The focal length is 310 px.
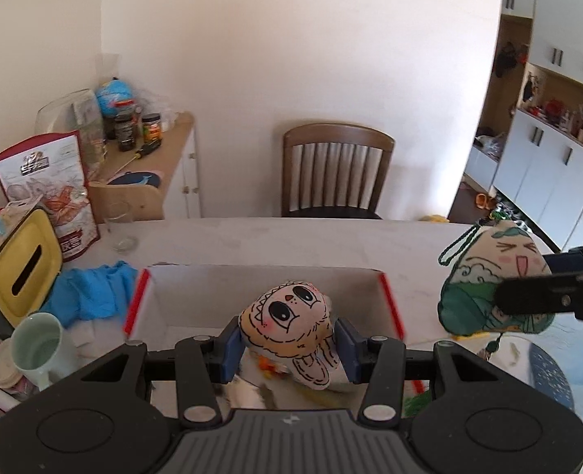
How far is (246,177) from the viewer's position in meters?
1.25

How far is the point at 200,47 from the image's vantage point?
0.90 m

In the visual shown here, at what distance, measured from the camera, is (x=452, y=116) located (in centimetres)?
119.9

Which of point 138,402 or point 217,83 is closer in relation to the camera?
point 138,402

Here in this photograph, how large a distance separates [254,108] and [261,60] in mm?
188

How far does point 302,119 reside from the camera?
1138 millimetres

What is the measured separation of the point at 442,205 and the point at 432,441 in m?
1.68

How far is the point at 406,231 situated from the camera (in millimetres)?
619

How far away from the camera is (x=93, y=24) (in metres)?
0.69

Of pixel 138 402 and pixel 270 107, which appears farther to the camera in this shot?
pixel 270 107

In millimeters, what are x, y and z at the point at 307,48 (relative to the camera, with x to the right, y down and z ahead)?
(60, -687, 967)

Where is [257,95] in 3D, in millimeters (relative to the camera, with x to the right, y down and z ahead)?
(-127, -526, 1053)

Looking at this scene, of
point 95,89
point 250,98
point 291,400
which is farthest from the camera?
point 250,98

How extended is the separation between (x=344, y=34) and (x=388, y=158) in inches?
20.68

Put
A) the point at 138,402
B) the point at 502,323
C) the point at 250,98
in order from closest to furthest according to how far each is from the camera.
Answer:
the point at 138,402
the point at 502,323
the point at 250,98

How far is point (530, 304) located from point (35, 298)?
56.6 cm

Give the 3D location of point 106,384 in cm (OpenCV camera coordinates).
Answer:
(-4.9, 3.9, 6.4)

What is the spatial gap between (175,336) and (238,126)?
928 millimetres

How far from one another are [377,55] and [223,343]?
122.3cm

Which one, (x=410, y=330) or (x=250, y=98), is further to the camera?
(x=250, y=98)

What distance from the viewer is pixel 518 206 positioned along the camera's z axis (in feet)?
7.00

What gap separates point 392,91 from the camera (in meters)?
1.11

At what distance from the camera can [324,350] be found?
0.14m
